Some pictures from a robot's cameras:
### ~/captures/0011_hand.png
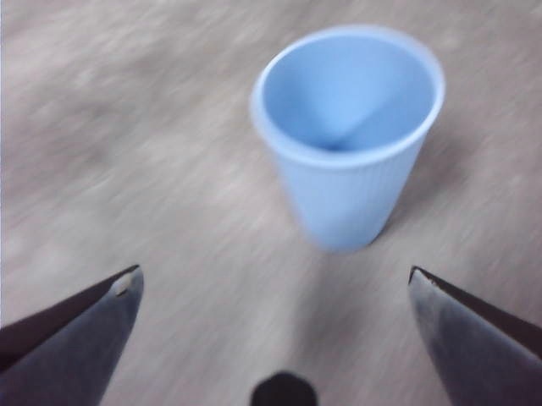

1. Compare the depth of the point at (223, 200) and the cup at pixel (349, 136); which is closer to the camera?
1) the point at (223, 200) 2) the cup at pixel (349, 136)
2
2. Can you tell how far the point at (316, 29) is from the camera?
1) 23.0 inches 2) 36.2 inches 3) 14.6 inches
3
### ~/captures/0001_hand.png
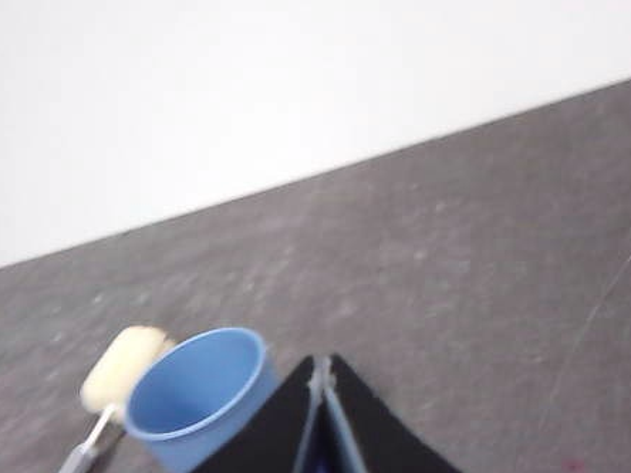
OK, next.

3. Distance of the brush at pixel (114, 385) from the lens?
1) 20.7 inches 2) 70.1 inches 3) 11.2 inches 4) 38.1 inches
1
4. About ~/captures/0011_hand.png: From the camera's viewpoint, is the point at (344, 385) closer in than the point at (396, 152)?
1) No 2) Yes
1
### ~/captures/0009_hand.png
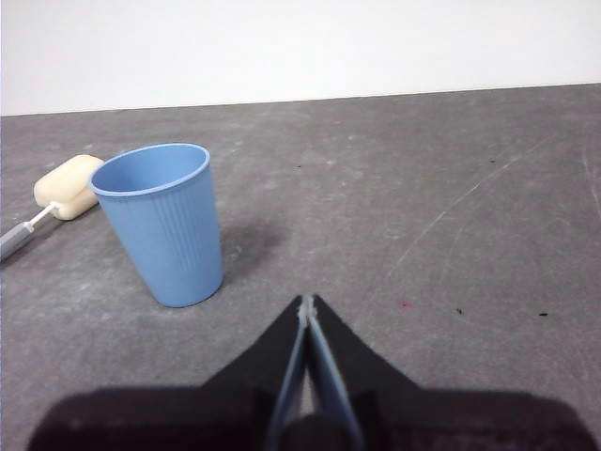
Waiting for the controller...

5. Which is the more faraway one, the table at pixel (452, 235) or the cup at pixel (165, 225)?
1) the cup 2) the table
2
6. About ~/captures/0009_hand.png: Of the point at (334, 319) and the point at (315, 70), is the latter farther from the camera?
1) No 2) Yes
2
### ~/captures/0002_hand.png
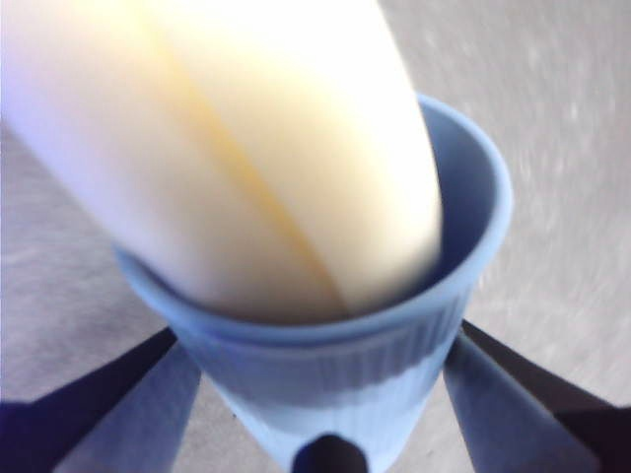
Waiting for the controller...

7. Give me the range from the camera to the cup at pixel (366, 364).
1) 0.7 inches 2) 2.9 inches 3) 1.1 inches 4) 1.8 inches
2
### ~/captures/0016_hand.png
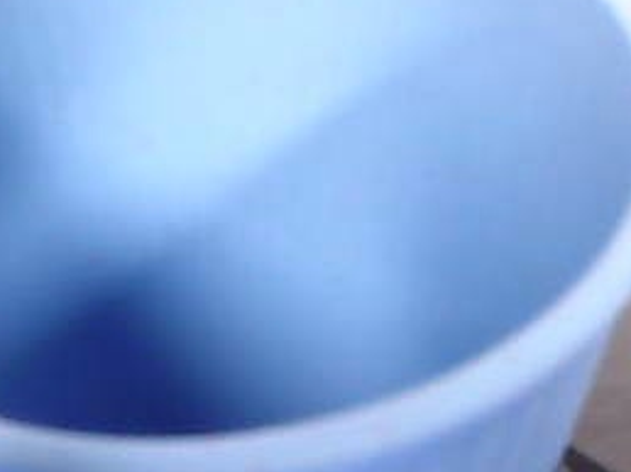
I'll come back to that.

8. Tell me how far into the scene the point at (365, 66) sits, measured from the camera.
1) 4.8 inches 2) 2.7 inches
1
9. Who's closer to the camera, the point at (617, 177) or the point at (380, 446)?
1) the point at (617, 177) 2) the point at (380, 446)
2
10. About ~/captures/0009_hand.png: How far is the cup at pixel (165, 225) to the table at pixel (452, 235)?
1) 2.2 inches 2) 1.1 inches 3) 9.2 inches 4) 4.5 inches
3
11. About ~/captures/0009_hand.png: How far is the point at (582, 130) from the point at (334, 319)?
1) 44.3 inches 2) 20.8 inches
2
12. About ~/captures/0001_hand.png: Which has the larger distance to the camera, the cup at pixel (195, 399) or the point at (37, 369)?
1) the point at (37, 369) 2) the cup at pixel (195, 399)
1
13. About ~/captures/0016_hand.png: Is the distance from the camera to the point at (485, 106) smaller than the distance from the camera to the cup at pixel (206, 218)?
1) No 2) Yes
2
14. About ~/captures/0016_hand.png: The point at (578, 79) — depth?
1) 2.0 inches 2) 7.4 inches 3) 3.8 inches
3
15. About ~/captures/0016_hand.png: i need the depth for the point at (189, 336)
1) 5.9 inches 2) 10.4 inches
1
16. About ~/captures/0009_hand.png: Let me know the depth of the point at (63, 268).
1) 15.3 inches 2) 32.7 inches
1
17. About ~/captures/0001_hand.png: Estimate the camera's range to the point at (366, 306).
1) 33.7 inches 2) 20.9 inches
2
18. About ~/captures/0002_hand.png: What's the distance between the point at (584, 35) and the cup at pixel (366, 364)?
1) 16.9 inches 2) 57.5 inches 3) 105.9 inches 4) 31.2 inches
1
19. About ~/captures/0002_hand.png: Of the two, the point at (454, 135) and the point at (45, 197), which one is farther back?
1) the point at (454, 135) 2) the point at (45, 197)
2
